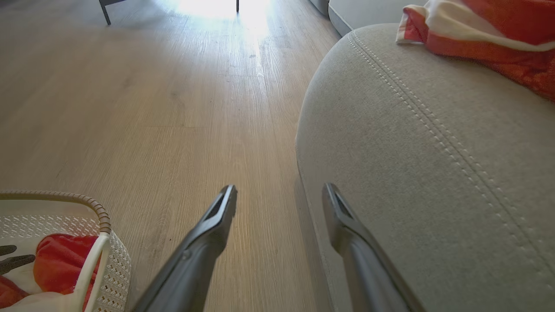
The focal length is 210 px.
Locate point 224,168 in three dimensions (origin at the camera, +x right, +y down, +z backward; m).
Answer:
(-0.124, 0.033, -0.520)

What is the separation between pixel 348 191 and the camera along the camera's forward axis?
225 millimetres

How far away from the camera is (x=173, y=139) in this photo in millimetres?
561

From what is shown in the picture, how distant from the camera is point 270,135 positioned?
2.014 ft

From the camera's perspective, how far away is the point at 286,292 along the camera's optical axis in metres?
0.362

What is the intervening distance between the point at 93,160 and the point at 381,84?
60.5cm

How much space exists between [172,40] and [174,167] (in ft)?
2.360

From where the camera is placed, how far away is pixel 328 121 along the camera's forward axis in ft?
0.917

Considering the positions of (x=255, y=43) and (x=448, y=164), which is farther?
(x=255, y=43)

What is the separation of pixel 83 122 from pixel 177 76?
318 millimetres

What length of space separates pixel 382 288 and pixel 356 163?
0.565 feet

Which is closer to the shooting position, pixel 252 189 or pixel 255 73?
pixel 252 189

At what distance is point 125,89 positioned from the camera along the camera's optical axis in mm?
677

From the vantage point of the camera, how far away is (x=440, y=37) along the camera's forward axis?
0.636 feet

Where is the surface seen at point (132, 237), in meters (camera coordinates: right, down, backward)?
(-0.265, 0.152, -0.394)

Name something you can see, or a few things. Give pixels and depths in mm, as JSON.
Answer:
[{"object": "wood floor", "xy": [173, 108], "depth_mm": 643}, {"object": "seat", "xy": [434, 151], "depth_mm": 150}]

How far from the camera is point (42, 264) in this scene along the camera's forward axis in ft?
0.911

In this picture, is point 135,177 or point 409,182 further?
point 135,177
